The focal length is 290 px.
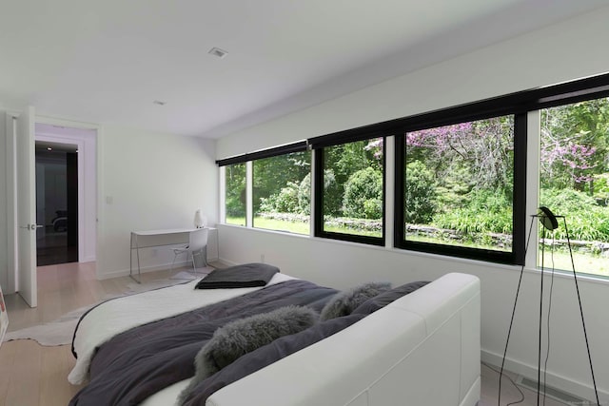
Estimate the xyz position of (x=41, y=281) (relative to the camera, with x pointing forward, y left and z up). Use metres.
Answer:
(4.25, 3.81, -1.14)

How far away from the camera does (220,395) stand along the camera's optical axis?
67cm

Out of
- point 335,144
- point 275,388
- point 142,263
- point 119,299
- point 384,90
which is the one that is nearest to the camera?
point 275,388

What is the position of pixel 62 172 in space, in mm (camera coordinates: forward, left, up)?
(6105, 5042, 634)

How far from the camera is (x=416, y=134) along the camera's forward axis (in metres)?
2.70

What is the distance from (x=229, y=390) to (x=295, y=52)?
2.36m

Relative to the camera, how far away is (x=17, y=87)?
3.03 metres

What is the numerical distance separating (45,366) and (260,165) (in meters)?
3.39

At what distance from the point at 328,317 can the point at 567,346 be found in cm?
161

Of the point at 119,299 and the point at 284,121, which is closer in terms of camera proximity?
the point at 119,299

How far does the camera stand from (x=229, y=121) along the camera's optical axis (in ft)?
14.7

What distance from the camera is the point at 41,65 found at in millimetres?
2520

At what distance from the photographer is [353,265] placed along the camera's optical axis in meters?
3.06

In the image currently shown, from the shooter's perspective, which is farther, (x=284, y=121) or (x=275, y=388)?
(x=284, y=121)

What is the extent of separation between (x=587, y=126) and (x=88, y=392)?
10.0 ft

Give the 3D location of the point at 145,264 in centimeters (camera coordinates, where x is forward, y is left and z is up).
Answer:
(484, 263, -102)

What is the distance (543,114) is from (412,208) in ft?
3.83

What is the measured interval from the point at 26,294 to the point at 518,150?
17.1 feet

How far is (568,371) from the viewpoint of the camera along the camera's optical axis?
185 cm

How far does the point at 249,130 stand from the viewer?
15.2ft

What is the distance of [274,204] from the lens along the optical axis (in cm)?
448

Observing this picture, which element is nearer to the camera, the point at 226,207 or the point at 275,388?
the point at 275,388

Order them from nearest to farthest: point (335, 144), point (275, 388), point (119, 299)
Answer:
point (275, 388) → point (119, 299) → point (335, 144)
